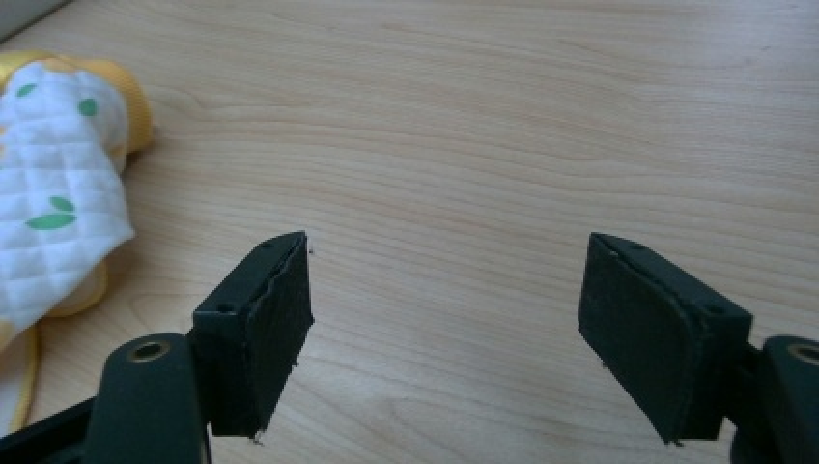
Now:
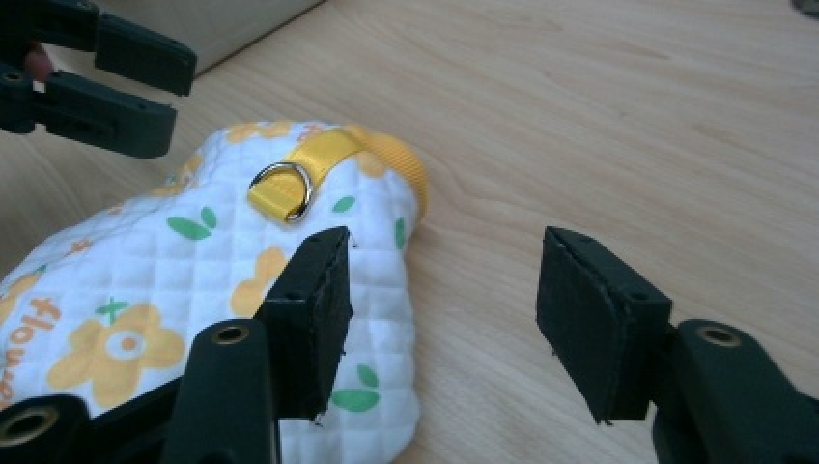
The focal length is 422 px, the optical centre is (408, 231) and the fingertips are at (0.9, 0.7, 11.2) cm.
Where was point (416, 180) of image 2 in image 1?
[129, 91]
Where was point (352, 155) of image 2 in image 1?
[38, 60]
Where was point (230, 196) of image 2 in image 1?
out of view
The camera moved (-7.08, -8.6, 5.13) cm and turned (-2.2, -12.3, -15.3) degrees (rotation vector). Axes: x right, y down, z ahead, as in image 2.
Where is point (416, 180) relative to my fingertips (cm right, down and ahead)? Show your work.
In image 1: (129, 91)
Lens distortion: small
Corrected for the turn = (129, 91) rotated by (2.2, 12.3, 15.3) degrees = (283, 36)
Parallax in y = 36 - 180 = -144 px
Pixels from centre = 36 - 231 = -195 px
Depth = (focal length * move down - pixels from centre * move ahead) / parallax = (422 * (-8.6) - (-195) * 5.13) / (-144) = (-3629.2 - (-1000.35)) / (-144) = -2628.85 / (-144) = 18.3 cm
Right of the camera = (x - centre x) * depth / focal length = (416 - 408) * 18.3 / 422 = 0.3 cm
Down from the camera = (y - centre y) * depth / focal length = (180 - 231) * 18.3 / 422 = -2.2 cm
From the fingertips = (right, down, depth) - fingertips = (0.3, -2.2, 18.3) - (0.9, 0.7, 11.2) = (-0.6, -2.9, 7.1) cm
Between the fingers? no
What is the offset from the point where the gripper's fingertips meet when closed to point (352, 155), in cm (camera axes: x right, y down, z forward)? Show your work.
In image 1: (38, 60)
Lens distortion: small
Corrected for the turn = (38, 60) rotated by (2.2, 12.3, 15.3) degrees = (219, -5)
Parallax in y = -5 - 155 = -160 px
Pixels from centre = -5 - 231 = -236 px
Depth = (focal length * move down - pixels from centre * move ahead) / parallax = (422 * (-8.6) - (-236) * 5.13) / (-160) = (-3629.2 - (-1210.68)) / (-160) = -2418.52 / (-160) = 15.1 cm
Right of the camera = (x - centre x) * depth / focal length = (352 - 408) * 15.1 / 422 = -2.0 cm
Down from the camera = (y - centre y) * depth / focal length = (155 - 231) * 15.1 / 422 = -2.7 cm
From the fingertips = (right, down, depth) - fingertips = (-2.0, -2.7, 15.1) - (0.9, 0.7, 11.2) = (-2.9, -3.4, 3.9) cm
Between the fingers? no
